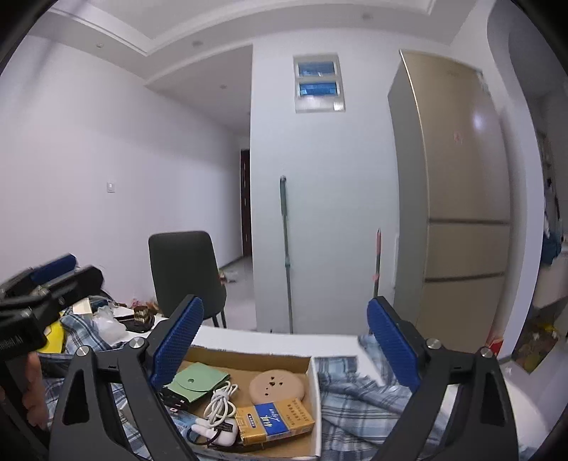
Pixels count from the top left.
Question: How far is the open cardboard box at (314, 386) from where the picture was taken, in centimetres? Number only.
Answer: 24.0

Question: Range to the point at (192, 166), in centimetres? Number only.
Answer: 268.1

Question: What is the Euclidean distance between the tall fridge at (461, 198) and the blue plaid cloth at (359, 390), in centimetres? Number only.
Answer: 85.6

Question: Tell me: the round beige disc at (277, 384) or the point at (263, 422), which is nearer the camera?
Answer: point at (263, 422)

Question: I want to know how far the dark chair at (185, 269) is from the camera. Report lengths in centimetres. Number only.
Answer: 103.7

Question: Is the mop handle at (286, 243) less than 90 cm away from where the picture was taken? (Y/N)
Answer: N

